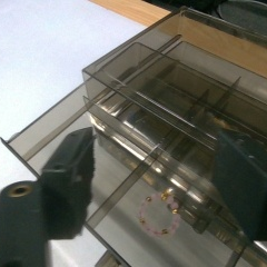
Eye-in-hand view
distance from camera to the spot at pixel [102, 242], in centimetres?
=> 11.9 centimetres
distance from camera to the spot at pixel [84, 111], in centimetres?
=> 20.0 centimetres
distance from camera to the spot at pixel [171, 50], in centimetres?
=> 25.7 centimetres
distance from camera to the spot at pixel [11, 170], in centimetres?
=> 24.8 centimetres
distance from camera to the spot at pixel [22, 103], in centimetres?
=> 30.4 centimetres
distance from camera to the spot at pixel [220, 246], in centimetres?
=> 20.4 centimetres
